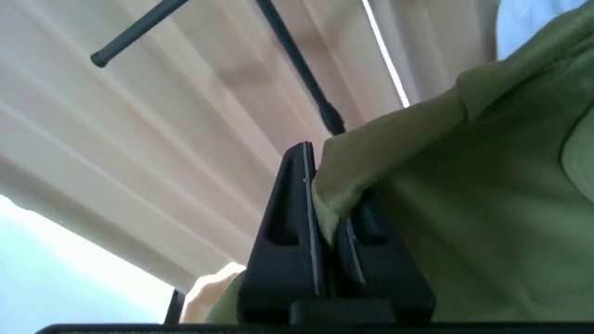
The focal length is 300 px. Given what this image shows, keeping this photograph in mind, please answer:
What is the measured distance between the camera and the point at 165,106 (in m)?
0.785

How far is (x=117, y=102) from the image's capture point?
775 mm

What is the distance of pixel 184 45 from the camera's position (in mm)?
658

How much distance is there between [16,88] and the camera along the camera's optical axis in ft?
2.501

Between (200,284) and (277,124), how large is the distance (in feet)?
3.645

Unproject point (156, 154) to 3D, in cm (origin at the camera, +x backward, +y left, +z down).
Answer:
(-90.3, 41.4, -3.5)

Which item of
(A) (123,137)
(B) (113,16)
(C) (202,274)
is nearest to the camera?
(B) (113,16)

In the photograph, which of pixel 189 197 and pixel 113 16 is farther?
pixel 189 197

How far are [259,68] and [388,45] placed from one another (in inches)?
11.33

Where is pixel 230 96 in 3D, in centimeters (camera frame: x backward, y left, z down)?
(-75.4, 15.9, -17.3)

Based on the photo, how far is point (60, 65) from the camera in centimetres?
71.2

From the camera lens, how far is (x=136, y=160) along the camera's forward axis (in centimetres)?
92.3

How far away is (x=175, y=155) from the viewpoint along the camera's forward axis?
903mm

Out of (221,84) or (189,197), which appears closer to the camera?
(221,84)

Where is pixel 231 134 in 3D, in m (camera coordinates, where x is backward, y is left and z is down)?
(-0.840, 0.174, -0.089)

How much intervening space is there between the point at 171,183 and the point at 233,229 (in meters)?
0.320

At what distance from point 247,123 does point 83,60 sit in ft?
1.325

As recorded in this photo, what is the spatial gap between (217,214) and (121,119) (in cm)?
47.0

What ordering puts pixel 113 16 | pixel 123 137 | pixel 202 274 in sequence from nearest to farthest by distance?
pixel 113 16 → pixel 123 137 → pixel 202 274

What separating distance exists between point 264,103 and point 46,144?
671 millimetres

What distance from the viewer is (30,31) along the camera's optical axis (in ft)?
2.166

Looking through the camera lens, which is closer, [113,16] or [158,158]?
[113,16]

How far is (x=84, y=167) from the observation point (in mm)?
949
